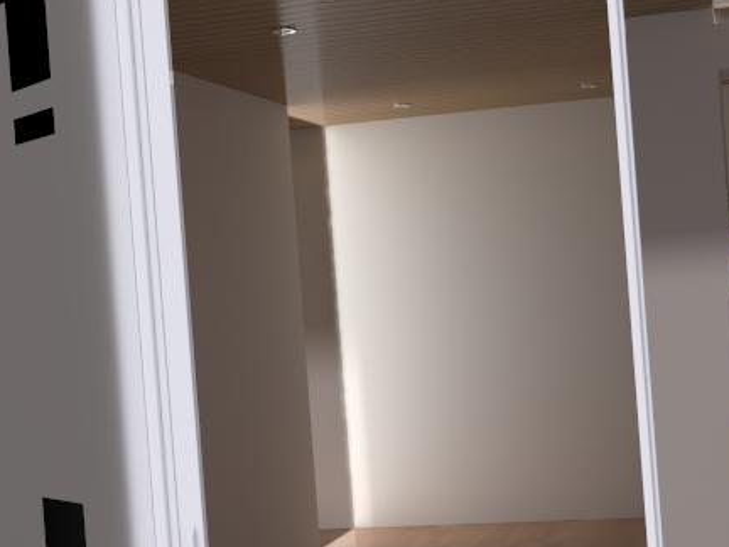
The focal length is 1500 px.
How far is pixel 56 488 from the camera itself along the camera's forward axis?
357 centimetres

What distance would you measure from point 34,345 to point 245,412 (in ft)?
14.0

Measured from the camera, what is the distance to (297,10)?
593 centimetres

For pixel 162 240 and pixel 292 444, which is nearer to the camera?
pixel 162 240

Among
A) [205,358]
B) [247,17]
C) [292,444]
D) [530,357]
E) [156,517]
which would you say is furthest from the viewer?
[530,357]

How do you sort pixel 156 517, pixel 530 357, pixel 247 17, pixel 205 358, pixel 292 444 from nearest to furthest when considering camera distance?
1. pixel 156 517
2. pixel 247 17
3. pixel 205 358
4. pixel 292 444
5. pixel 530 357

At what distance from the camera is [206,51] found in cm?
674

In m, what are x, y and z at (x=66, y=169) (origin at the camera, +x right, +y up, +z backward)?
(-0.70, 0.24, -3.55)

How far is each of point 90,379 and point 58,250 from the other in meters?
0.31

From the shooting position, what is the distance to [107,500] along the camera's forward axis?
3.53 meters

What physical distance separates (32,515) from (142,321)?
541 mm

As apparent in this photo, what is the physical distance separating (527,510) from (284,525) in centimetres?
210

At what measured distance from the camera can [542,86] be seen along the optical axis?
8.79m

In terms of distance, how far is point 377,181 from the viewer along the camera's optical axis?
9965 millimetres

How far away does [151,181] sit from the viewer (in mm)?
3516

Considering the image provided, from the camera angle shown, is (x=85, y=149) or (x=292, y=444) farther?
(x=292, y=444)

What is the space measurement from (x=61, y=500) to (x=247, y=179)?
466cm

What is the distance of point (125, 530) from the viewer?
352 centimetres

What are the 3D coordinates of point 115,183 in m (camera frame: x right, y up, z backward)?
(-0.58, 0.21, -3.51)

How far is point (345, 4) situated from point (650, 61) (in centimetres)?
152

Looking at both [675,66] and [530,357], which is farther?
[530,357]

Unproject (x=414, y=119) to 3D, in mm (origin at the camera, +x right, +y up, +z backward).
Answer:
(329, 1019, -9887)

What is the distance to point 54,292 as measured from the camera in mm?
3561
